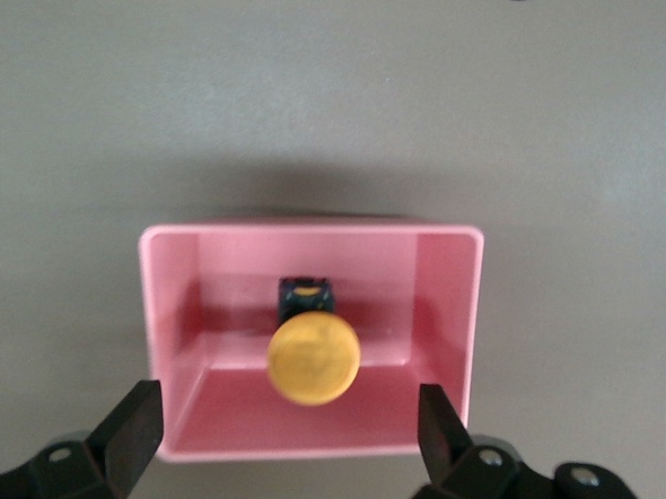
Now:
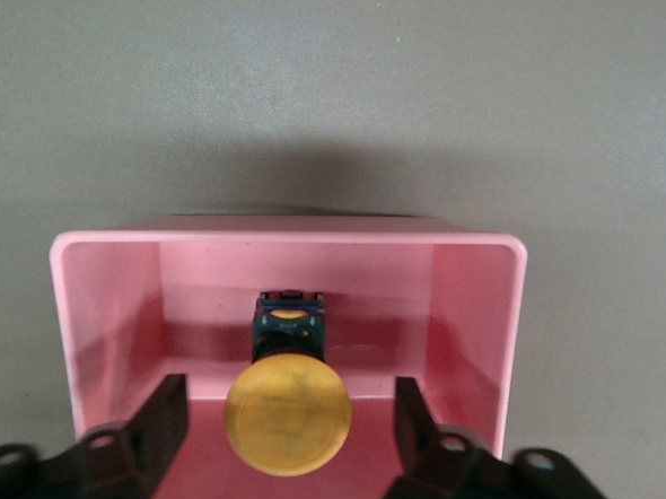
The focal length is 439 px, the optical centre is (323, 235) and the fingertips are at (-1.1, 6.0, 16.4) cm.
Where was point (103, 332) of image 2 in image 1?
[169, 306]
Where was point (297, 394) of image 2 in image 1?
[321, 341]
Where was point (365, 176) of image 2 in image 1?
[362, 185]
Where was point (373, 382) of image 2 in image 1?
[369, 350]
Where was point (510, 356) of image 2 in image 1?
[473, 325]
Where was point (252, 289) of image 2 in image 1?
[272, 276]
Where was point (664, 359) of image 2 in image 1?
[599, 330]
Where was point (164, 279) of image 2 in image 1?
[201, 268]
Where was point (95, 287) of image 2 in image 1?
[165, 270]
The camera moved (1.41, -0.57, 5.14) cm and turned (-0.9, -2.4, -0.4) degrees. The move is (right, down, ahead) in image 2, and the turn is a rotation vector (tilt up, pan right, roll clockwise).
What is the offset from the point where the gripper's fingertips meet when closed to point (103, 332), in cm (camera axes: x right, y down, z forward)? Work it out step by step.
Match in image 1: (169, 306)
Lens distortion: small
With the camera's turn undone = (169, 306) rotated by (0.9, 2.4, 0.4) degrees = (189, 297)
Shift in x = 189 - 103 = 86 px
Pixels from centre = 189 - 323 = -134 px
Depth = (focal length * move right - pixels from centre * move ahead) / shift = (439 * 1.41 - (-134) * 5.14) / 86 = (618.99 - (-688.76)) / 86 = 1307.75 / 86 = 15.2 cm
Right of the camera = (x - centre x) * depth / focal length = (103 - 323) * 15.2 / 439 = -7.6 cm
Down from the camera = (y - centre y) * depth / focal length = (332 - 235) * 15.2 / 439 = 3.4 cm
Offset = (right, down, depth) - fingertips = (-7.6, 3.4, 15.2) - (-1.1, 6.0, 16.4) = (-6.5, -2.6, -1.2) cm
Between the fingers? no
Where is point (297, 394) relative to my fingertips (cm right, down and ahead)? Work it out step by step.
Match in image 1: (321, 341)
Lens distortion: small
With the camera's turn undone = (321, 341) rotated by (0.9, 2.4, 0.4) degrees = (339, 334)
Shift in y = 334 - 394 = -60 px
Pixels from centre = 334 - 235 = 99 px
Depth = (focal length * move down - pixels from centre * move ahead) / shift = (439 * (-0.57) - 99 * 5.14) / (-60) = (-250.23 - 508.86) / (-60) = -759.09 / (-60) = 12.7 cm
Right of the camera = (x - centre x) * depth / focal length = (297 - 323) * 12.7 / 439 = -0.8 cm
Down from the camera = (y - centre y) * depth / focal length = (394 - 235) * 12.7 / 439 = 4.6 cm
Offset = (right, down, depth) - fingertips = (-0.8, 4.6, 12.7) - (-1.1, 6.0, 16.4) = (0.3, -1.4, -3.7) cm
Between the fingers? maybe
